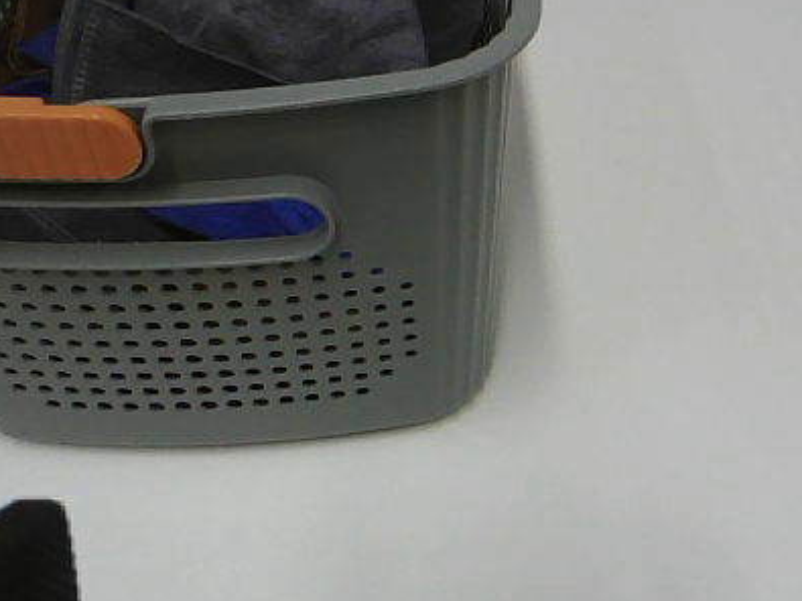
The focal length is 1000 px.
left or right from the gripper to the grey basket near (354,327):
Left.
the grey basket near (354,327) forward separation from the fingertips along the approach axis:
24.6 cm.
